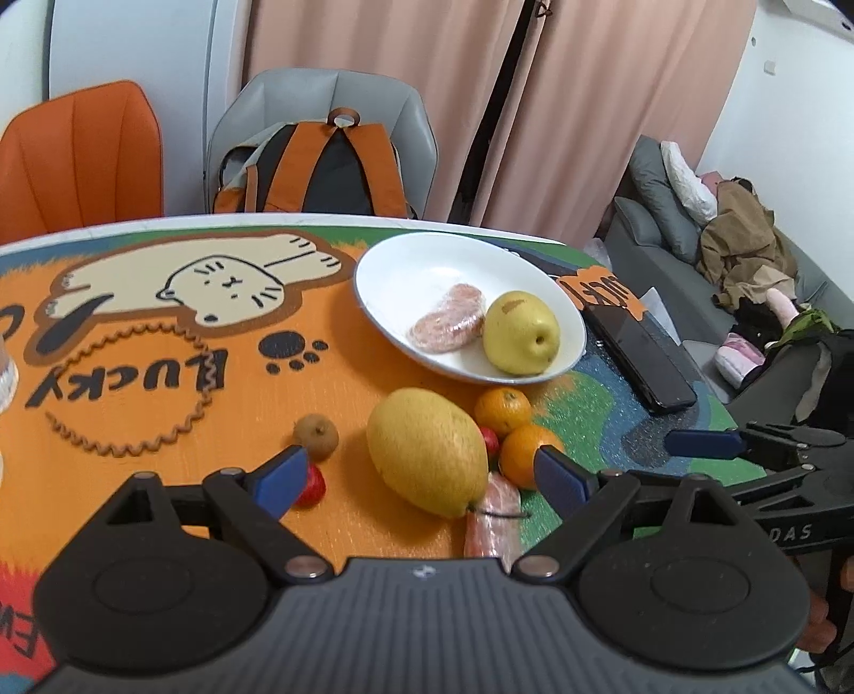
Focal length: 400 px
Asked to hand over the right-hand one of the two as seen in the picture, which would you give, the small brown fruit at (316, 435) or the yellow pear? the yellow pear
If the picture were mirrored top-to-bottom, would the large yellow fruit at (427, 451) then sit nearer the bottom edge than the yellow pear? no
From the camera's viewpoint, should the yellow pear be moved right or left to close the sideways gap to the small brown fruit at (316, 435)? left
